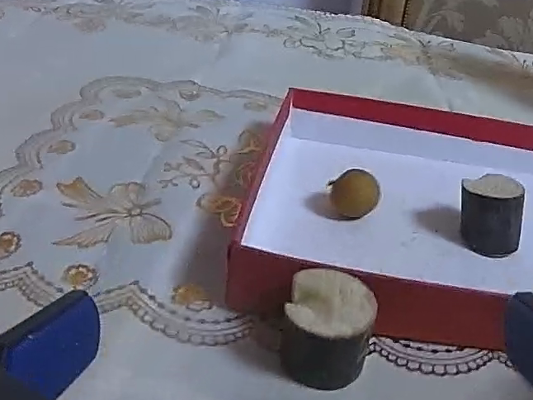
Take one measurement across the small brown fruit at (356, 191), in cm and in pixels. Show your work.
Real size ≈ 2.7 cm
Edge pixels: (334, 209), (374, 178)
Size in the image = √((374 − 334)² + (209 − 178)²) = 51 px
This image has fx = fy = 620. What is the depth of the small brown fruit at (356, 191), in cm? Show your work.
Distance from the camera = focal length × real size / size in the image = 620 × 2.7 / 51 = 32.8 cm
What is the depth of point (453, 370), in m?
0.234
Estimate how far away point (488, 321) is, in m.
0.237
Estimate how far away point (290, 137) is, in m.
0.406
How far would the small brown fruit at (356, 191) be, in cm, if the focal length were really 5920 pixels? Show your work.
Distance from the camera = focal length × real size / size in the image = 5920 × 2.7 / 51 = 313.4 cm
